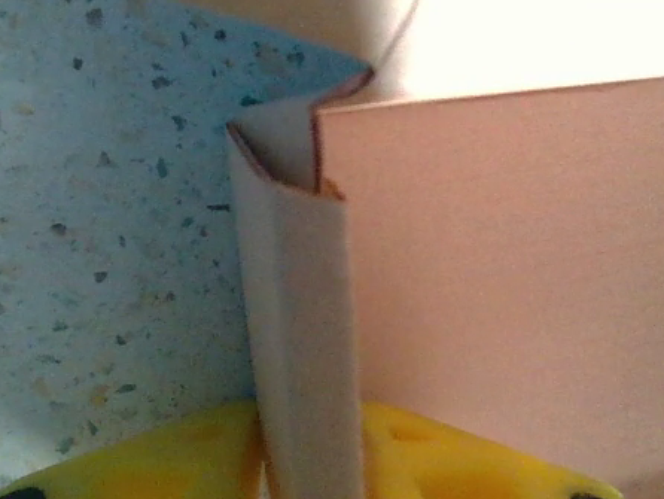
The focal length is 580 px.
In this photo, does the point at [505, 82] lie less than 4.7 cm from the point the shot was taken from? (yes/no) No.
Report the point-to-point distance between the point at [166, 458] and the point at [454, 285]. (Unit: cm) 5.0 cm.
Estimate the distance between the camera and the point at [642, 14]. (Unit: cm) 9.1 cm.
The point at [631, 386] vs the point at [166, 458], which is nearer the lens? The point at [166, 458].
Find out if the point at [454, 285] is farther than 6.2 cm from the camera
(yes/no) Yes.
i need the depth for the point at [566, 307]
(Unit: cm) 10.4 cm.
Where along the depth axis is the point at [562, 97], counting from the camera in cm? 9.0 cm.
how far between the point at [642, 14] and the point at [505, 82]
(Unit: cm) 2.6 cm.
